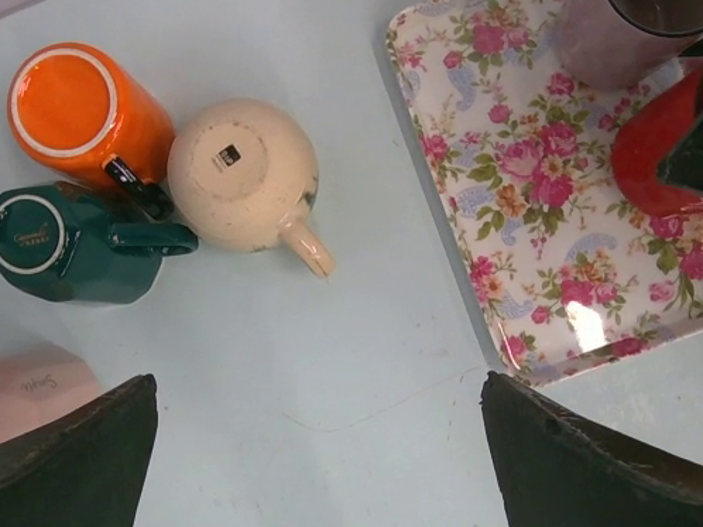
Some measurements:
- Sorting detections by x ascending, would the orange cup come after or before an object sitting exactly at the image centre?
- Before
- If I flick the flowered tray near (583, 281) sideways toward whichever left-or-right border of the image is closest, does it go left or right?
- Right
